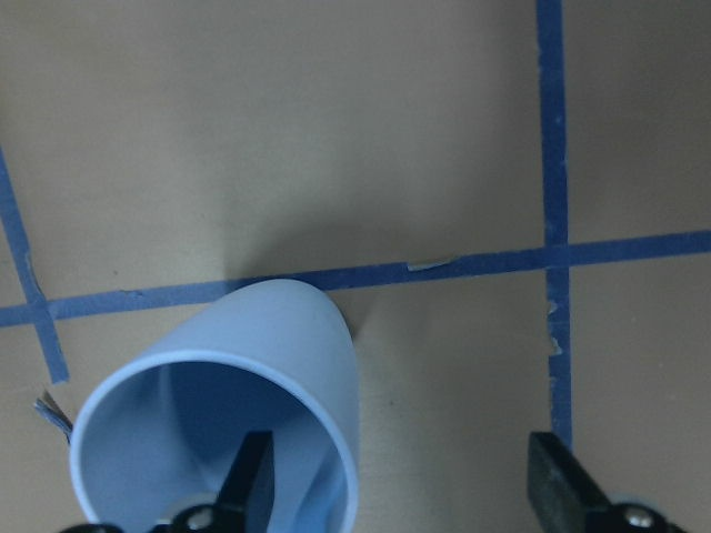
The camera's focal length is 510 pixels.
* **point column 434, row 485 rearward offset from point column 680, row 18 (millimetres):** 66
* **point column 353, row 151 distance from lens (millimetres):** 206
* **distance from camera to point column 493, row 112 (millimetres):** 199
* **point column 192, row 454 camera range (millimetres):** 185
